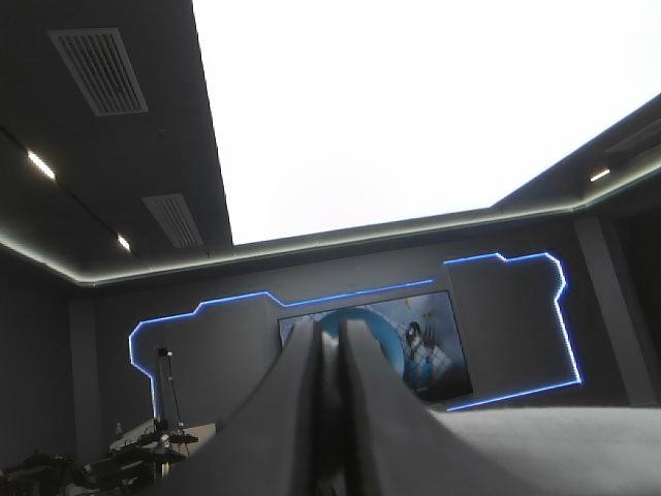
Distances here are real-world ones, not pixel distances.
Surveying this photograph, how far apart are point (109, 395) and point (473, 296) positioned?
411.5 centimetres

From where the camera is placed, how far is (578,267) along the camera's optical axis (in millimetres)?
6475

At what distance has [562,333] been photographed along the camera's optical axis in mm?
6033

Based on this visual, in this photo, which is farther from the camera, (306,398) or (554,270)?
(554,270)

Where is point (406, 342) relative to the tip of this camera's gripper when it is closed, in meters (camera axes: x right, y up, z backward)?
(0.901, -1.320, -5.638)

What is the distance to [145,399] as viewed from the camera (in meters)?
5.052

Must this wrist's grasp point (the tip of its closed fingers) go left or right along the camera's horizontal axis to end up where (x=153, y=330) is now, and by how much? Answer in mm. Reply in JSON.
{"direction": "left", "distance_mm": 1807}

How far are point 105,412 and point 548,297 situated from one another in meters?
5.087

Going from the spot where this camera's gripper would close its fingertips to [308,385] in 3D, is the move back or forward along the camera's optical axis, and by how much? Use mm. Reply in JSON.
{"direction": "back", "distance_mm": 32}

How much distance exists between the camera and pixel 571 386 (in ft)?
18.853

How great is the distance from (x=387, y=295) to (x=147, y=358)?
270.5 centimetres

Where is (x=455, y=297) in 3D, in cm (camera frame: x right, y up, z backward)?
(154.9, -89.0, -611.2)

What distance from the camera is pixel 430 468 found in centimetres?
6.3

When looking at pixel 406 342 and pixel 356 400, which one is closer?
pixel 356 400

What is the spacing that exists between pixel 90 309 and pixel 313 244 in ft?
8.085

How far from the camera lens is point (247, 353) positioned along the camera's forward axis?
5350mm

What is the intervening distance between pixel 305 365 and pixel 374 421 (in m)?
0.021

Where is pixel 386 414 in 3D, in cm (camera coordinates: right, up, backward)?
(0.9, -2.9, -7.8)

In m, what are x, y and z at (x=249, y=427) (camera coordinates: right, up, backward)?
(-0.011, -0.030, -0.075)

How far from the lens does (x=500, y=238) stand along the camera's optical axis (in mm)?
6561

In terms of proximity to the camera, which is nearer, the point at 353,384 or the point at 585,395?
the point at 353,384

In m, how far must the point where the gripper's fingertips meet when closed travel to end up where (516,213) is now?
6.515

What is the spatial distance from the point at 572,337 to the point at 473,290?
1.228 meters

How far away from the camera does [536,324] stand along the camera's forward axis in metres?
6.063

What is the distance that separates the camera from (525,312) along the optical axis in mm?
6127
